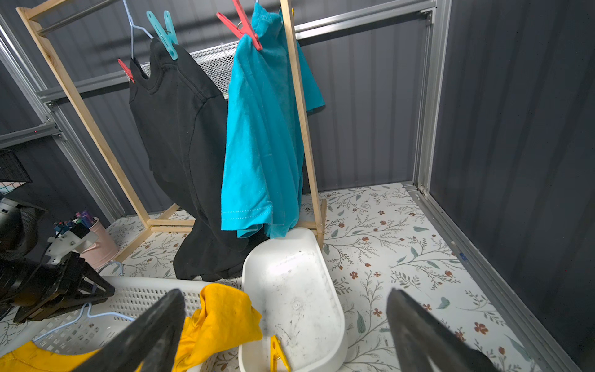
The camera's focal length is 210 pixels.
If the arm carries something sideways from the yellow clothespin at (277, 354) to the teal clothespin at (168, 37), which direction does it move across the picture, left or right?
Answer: left
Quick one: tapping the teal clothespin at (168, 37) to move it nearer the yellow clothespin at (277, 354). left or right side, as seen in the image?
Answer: left
